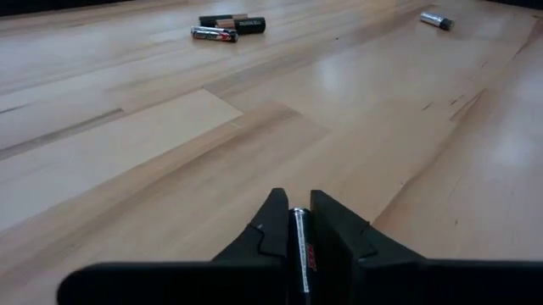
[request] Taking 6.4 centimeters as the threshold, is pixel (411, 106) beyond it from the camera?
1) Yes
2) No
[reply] 1
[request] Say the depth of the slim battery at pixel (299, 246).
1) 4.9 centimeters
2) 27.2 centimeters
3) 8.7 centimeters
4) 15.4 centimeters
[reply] 3
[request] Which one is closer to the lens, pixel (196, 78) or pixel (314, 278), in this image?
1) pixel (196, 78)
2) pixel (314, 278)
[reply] 2
